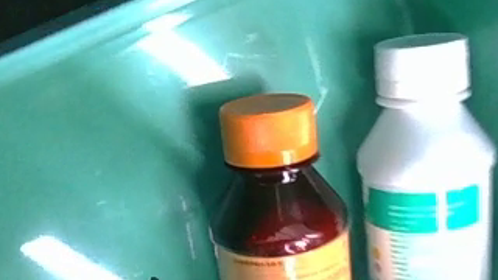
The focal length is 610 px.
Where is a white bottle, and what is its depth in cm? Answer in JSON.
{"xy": [427, 154], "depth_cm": 19.3}
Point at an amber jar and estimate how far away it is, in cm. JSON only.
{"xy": [280, 221], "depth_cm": 18.0}
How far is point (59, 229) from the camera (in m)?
0.199
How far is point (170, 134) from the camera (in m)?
0.202
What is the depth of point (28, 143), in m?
0.187
